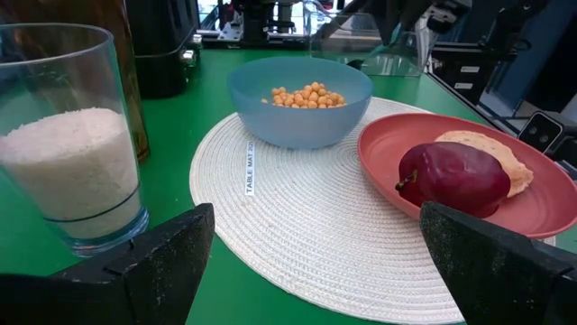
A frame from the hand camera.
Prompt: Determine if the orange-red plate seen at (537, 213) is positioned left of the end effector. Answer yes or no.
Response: No

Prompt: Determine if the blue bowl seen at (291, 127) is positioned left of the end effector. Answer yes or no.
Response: Yes

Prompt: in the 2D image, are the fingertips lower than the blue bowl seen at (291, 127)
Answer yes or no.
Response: Yes

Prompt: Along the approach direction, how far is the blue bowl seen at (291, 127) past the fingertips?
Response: 0.201 m

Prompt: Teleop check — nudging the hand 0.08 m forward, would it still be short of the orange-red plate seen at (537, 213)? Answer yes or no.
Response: Yes

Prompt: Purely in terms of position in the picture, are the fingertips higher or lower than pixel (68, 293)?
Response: Higher

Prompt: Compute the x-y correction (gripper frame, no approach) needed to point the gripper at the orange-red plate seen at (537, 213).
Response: 0.212 m right, 0.074 m down

